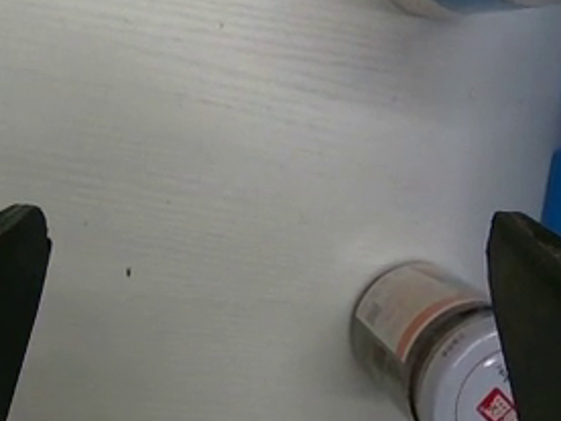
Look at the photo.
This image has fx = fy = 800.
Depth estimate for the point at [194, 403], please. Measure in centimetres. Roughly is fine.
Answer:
The depth is 37 centimetres.
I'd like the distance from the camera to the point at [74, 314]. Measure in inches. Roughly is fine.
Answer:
Somewhere near 14 inches.
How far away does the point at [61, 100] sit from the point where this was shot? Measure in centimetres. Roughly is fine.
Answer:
Looks like 33 centimetres.
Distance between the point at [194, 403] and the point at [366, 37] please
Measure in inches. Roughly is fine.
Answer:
7 inches
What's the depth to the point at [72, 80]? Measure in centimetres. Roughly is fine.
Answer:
Roughly 33 centimetres.
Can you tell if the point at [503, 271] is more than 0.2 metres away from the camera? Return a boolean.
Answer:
false
